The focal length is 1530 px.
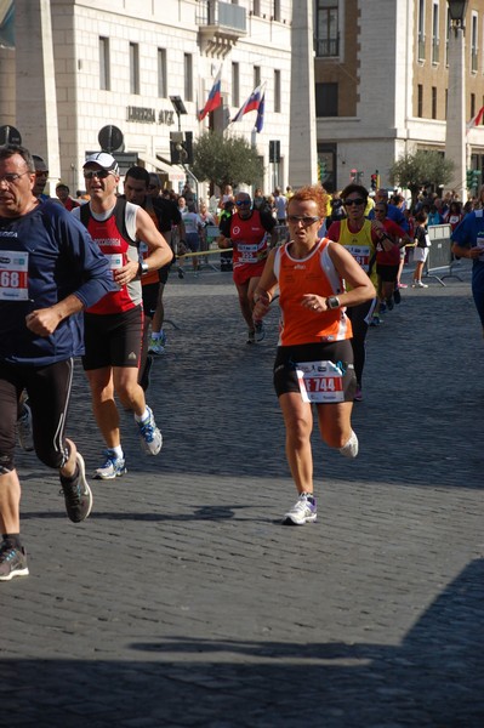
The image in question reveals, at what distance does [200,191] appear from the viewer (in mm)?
55188

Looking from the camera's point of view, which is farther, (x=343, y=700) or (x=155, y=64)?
(x=155, y=64)

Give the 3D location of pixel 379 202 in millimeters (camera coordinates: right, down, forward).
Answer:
(1898, -2243, 21203)

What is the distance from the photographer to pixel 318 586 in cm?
633

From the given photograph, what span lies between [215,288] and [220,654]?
2329cm

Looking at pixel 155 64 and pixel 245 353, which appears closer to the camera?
pixel 245 353

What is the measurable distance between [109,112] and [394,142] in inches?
1250

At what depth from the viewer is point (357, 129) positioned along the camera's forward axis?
78.6 metres

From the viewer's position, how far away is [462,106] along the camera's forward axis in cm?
6228

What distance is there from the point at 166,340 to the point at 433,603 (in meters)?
12.5

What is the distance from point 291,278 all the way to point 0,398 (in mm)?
1948

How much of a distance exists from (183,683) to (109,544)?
2.26m

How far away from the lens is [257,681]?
496 centimetres

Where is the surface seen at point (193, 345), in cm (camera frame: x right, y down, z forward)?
(-56, -22, 1764)

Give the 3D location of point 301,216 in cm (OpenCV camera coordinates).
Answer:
(30, -75, 783)

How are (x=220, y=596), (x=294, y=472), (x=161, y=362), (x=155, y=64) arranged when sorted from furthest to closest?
1. (x=155, y=64)
2. (x=161, y=362)
3. (x=294, y=472)
4. (x=220, y=596)

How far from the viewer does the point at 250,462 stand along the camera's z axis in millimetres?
9555

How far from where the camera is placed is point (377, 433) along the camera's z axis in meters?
10.8

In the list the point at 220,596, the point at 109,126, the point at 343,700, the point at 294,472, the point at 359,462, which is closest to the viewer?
the point at 343,700

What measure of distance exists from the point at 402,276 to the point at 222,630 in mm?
28390

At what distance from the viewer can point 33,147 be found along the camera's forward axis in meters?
40.9

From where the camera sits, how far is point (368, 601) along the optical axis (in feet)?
20.0
